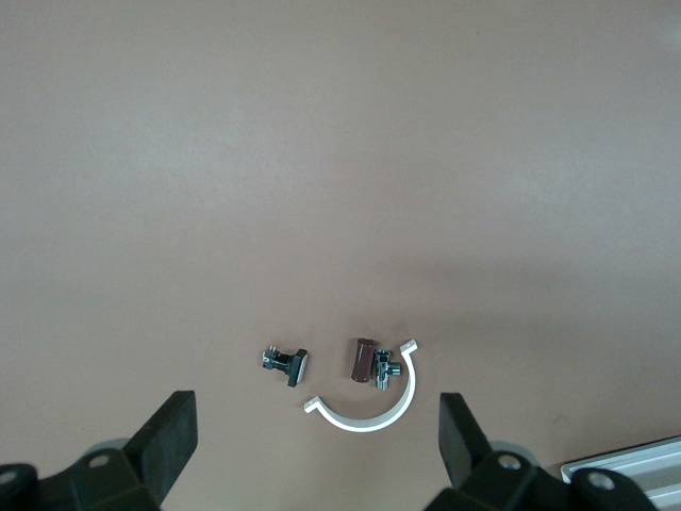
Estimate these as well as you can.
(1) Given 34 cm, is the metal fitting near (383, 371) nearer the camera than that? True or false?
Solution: False.
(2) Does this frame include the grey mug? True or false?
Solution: False.
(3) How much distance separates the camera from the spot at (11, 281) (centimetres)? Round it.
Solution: 62 cm.
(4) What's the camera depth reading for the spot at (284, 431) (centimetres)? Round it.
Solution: 66 cm.
